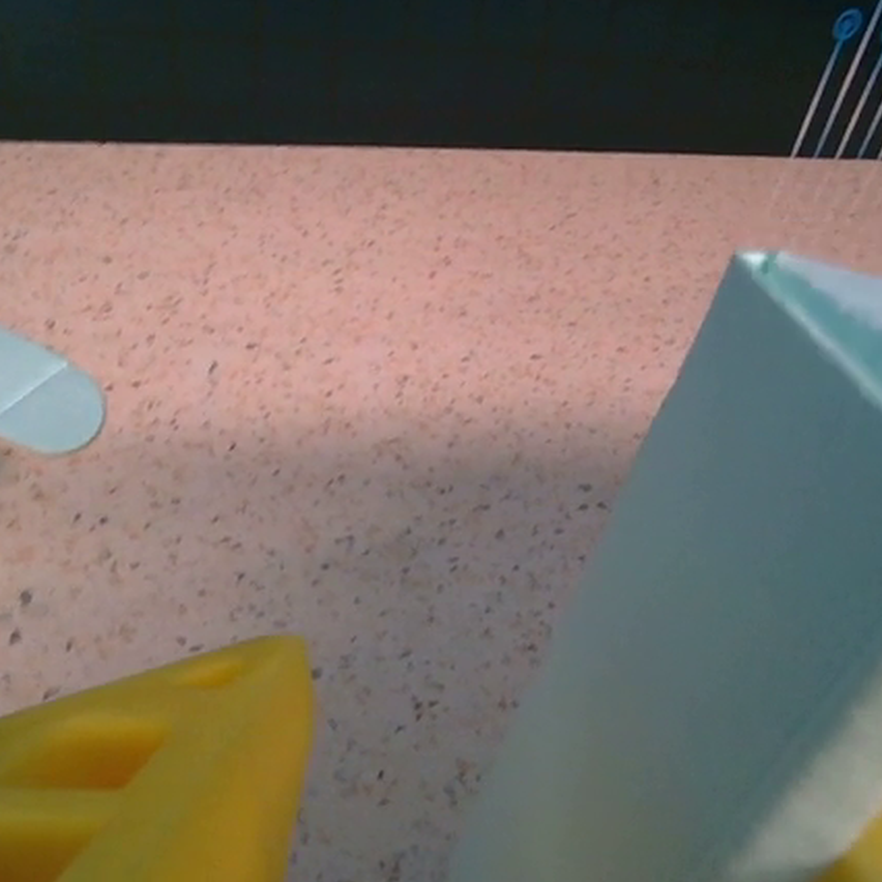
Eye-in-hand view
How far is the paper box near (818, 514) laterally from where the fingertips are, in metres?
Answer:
Right by 0.02 metres.
